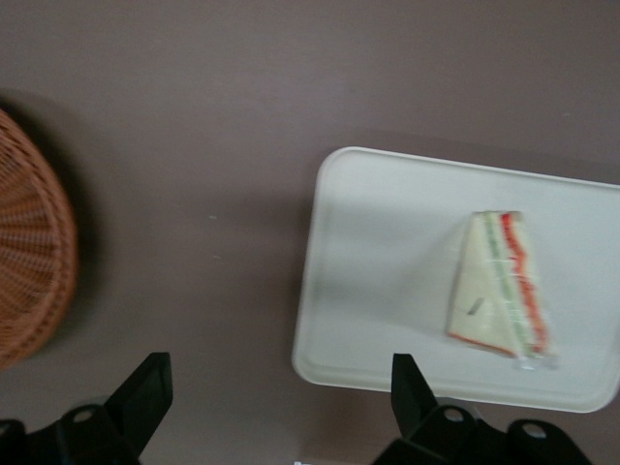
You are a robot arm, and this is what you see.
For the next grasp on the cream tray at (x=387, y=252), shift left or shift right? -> Right
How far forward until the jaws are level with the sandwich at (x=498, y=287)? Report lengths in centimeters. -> 17.5 centimeters
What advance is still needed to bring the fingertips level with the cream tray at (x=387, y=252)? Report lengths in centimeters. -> 23.8 centimeters
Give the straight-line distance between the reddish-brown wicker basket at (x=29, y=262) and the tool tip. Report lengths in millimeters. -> 356 millimeters
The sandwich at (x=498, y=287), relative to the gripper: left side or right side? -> Right
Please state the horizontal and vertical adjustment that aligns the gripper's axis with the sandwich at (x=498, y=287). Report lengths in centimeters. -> Right: 18.3 centimeters, down: 2.2 centimeters
